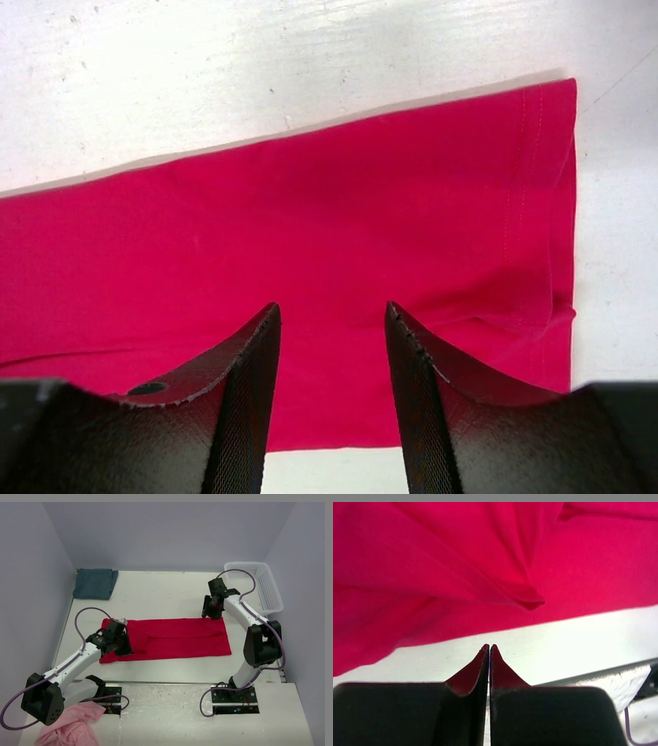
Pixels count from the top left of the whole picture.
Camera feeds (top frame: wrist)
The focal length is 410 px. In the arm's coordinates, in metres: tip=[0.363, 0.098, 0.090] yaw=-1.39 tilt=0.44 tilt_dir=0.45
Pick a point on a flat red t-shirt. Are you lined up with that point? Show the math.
Flat red t-shirt: at (307, 228)
Spot straight below the gripper: (353, 222)
Error right in the picture ≈ -0.025 m
Error up in the picture ≈ -0.005 m
Picture right, in the arm's axes = (cos(yaw), sin(yaw)) = (cos(-1.39), sin(-1.39)) = (0.180, -0.984)
Picture up, in the arm's axes = (-sin(yaw), cos(yaw)) = (0.984, 0.180)
Move = error right × picture right + error up × picture up = -0.025 × (0.180, -0.984) + (-0.005) × (0.984, 0.180) = (-0.009, 0.024) m
Goal = tip + move = (0.363, 0.098) + (-0.009, 0.024) = (0.354, 0.122) m
Length of the move = √((-0.009)² + 0.024²) = 0.026 m
Lined up (within 0.02 m)? 0.026 ≥ 0.02, so no
